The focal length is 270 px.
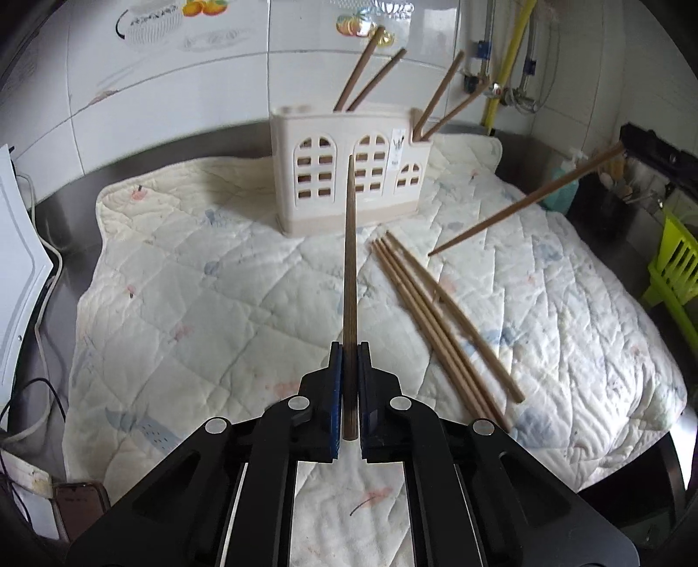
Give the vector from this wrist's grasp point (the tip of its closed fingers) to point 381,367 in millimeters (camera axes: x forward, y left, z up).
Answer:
(68, -24, -31)

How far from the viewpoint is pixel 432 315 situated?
0.23 m

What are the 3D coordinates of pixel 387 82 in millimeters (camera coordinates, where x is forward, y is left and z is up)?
(358, -60, 335)

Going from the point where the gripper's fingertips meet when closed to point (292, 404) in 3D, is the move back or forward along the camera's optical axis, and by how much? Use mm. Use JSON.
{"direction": "back", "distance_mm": 53}

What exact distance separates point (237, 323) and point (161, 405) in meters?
0.10

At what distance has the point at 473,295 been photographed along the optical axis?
25.5 cm

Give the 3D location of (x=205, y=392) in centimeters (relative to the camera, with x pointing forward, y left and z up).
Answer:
(16.7, 10.8, -8.2)

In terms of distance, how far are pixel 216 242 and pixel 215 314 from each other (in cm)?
11.3

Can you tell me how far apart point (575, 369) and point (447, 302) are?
0.530 feet

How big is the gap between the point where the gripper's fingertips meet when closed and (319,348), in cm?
8.1

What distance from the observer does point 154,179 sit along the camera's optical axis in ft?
0.94

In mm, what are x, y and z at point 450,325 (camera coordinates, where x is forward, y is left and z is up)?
(229, -89, -39)

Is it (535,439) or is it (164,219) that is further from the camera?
(164,219)

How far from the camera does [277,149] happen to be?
9.42 inches

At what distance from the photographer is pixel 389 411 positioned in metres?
0.08

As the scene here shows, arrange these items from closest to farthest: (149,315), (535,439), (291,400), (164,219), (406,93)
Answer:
(291,400)
(535,439)
(149,315)
(164,219)
(406,93)

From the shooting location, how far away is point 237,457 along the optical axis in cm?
6.3

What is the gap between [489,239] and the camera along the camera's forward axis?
33.5 cm

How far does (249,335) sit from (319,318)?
6.1 cm

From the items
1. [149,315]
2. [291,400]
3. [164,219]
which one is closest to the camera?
[291,400]

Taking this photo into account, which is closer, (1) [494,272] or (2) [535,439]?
(2) [535,439]

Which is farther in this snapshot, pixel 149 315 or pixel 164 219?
pixel 164 219

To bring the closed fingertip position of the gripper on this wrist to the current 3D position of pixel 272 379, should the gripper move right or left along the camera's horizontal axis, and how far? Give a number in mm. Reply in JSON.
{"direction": "left", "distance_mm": 58}

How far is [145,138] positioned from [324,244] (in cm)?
32.6

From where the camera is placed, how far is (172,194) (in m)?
0.32

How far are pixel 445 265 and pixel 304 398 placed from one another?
0.25 metres

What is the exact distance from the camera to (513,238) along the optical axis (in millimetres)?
344
